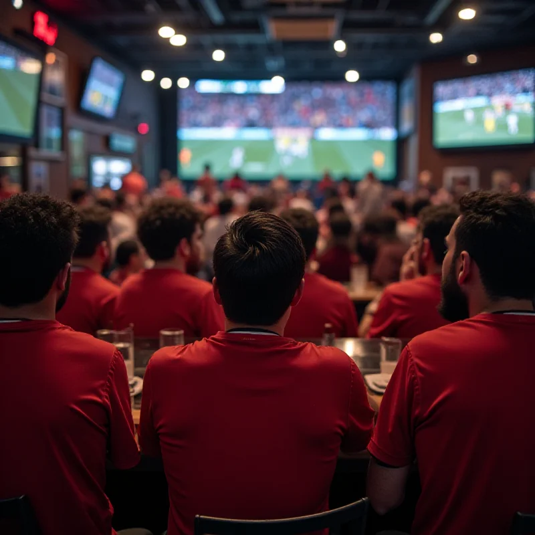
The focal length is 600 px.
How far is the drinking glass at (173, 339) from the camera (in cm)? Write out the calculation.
Opposite edges: (159, 338), (184, 338)
Physical size ≈ 9.1 cm
Size in the image = 184 - 159 = 25 px
Depth = focal length · physical size / size in the image = 600 · 9.1 / 25 = 218.4 cm
